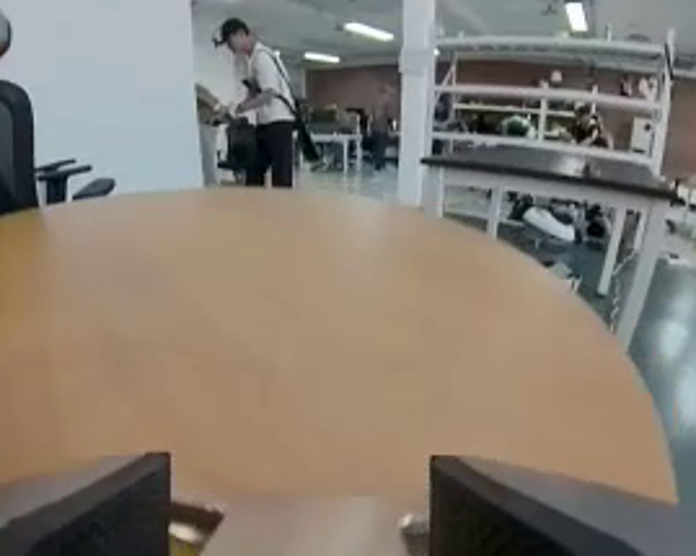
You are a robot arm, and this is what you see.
excess range of point 141,133 relative to point 81,6 - 2.1 ft
estimated depth of point 632,102 - 9.3 ft
camera depth of point 601,1 - 11.2 ft
point-to-point distance point 81,6–point 632,102 - 13.6 ft
